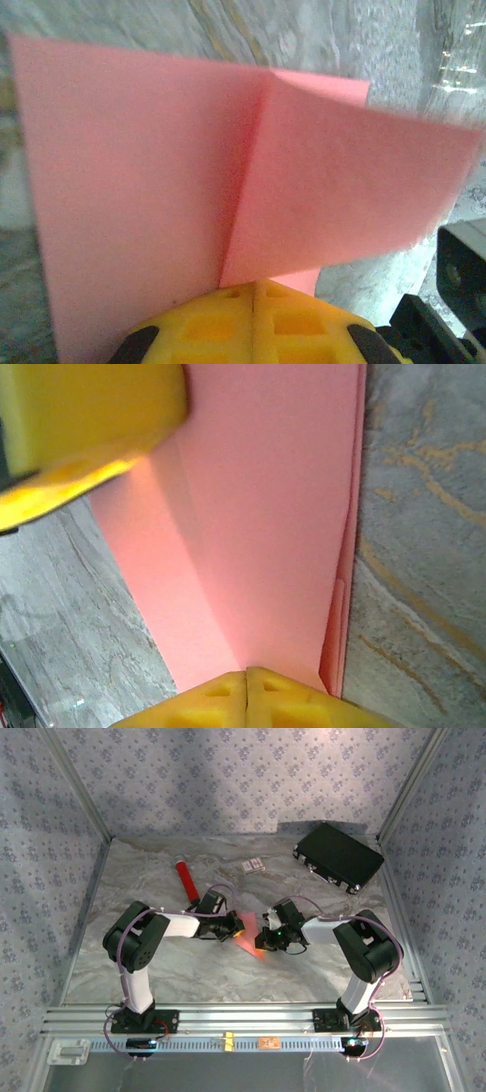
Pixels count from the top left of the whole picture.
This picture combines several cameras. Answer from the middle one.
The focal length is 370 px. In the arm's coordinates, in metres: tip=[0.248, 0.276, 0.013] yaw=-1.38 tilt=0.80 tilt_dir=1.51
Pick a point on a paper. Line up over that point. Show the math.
Paper: at (262, 510)
Spot straight below the gripper: (255, 684)
Error right in the picture ≈ 0.004 m
Error up in the picture ≈ 0.046 m
Picture right, in the arm's axes = (cos(yaw), sin(yaw)) = (cos(-1.38), sin(-1.38)) = (0.190, -0.982)
Picture up, in the arm's axes = (-sin(yaw), cos(yaw)) = (0.982, 0.190)
Move = error right × picture right + error up × picture up = 0.004 × (0.190, -0.982) + 0.046 × (0.982, 0.190) = (0.046, 0.005) m
Target = tip + move = (0.248, 0.276) + (0.046, 0.005) = (0.294, 0.281) m
Length of the move = √(0.046² + 0.005²) = 0.046 m
Lined up before moving (within 0.02 m)? 0.046 ≥ 0.02, so no
